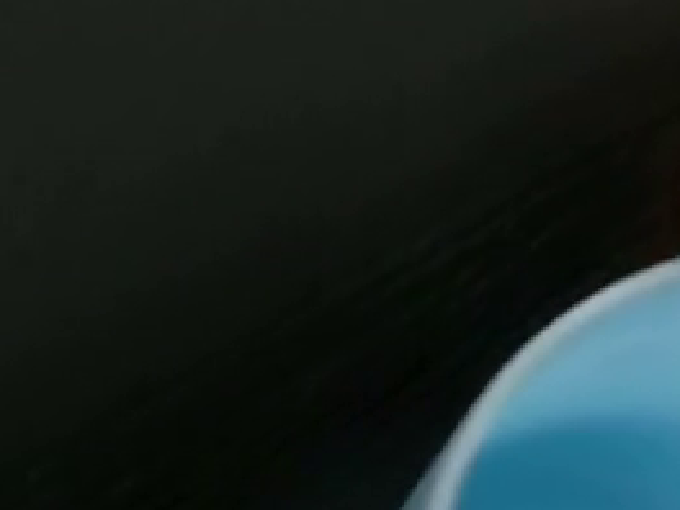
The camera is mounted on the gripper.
what's the real distance the spot at pixel 307,439 to the spot at pixel 145,495
[inches] -> The straight-line distance between the spot at pixel 307,439 and the spot at pixel 145,495 is 1.1 inches.
what's the real distance the spot at pixel 153,124 to the spot at pixel 493,73
[inches] -> The straight-line distance between the spot at pixel 153,124 and the spot at pixel 493,73 is 2.2 inches.
what's the real distance the spot at pixel 521,45 to the spot at pixel 336,155
[inches] -> The straight-line distance between the spot at pixel 521,45 and the spot at pixel 336,155 is 1.5 inches.
How far off is the spot at pixel 153,124 from whoever took this picture (inches)? -> In this image, the depth of the spot at pixel 153,124 is roughly 10.0 inches.
Distance of the spot at pixel 521,45 from the lens (inches)? -> From the look of it, the spot at pixel 521,45 is 10.6 inches from the camera.
What's the depth to the spot at pixel 145,495 (inches)? -> In this image, the depth of the spot at pixel 145,495 is roughly 9.3 inches.
At what distance from the camera does the spot at pixel 307,439 appear (inches)? -> Looking through the camera, the spot at pixel 307,439 is about 9.5 inches away.
